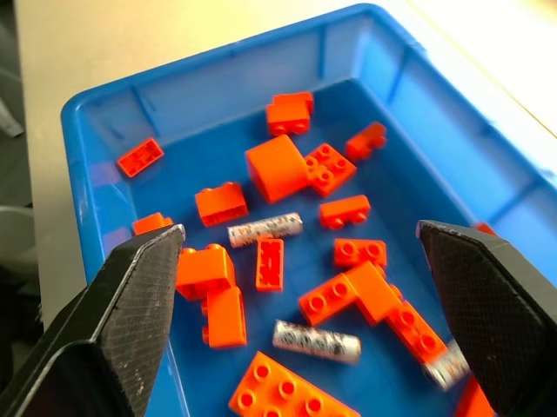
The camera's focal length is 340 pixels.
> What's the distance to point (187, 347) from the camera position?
0.196 m
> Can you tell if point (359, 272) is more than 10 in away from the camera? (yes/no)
No
